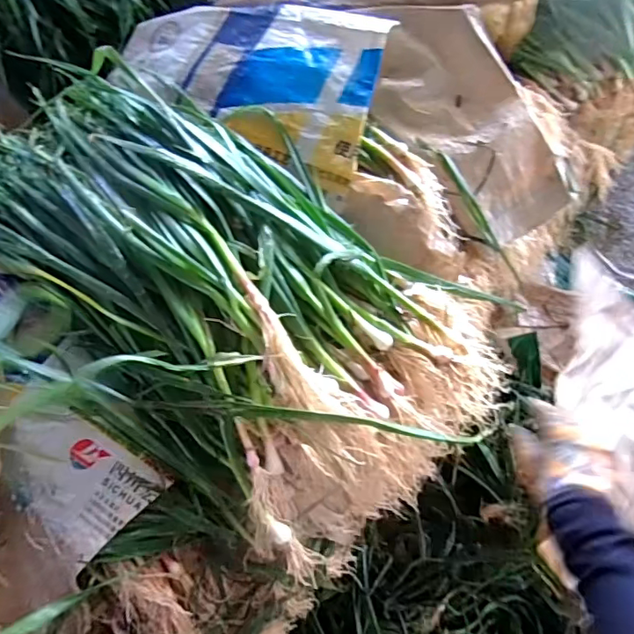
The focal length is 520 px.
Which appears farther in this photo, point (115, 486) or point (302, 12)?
point (302, 12)

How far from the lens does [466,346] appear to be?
0.59 m

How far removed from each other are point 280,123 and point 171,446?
1.408 feet

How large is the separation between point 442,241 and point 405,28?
30.2cm

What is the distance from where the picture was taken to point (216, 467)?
22.69 inches

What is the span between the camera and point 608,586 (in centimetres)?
38.3

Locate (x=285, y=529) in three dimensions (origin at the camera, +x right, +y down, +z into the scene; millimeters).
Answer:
(-32, 211, 518)

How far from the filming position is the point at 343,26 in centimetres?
68.9

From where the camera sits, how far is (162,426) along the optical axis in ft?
1.88

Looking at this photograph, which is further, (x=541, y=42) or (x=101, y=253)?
(x=541, y=42)

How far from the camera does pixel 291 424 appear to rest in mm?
519

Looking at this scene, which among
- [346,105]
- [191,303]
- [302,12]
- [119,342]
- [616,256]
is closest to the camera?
[191,303]

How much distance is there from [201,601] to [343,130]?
1.878 feet

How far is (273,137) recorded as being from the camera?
2.250ft

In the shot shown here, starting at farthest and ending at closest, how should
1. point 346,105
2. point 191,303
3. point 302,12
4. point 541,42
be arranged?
point 541,42 → point 302,12 → point 346,105 → point 191,303

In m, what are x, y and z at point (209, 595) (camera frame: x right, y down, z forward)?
(-0.115, 0.298, 0.560)

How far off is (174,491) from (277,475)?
0.12m

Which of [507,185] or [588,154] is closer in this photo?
[507,185]

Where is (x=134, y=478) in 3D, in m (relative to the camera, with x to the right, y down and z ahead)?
(-0.195, 0.173, 0.557)

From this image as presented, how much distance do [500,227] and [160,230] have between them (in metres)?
0.46

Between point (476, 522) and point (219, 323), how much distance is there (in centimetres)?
77.8

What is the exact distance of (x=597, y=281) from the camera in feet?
3.06

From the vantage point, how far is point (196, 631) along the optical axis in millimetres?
541
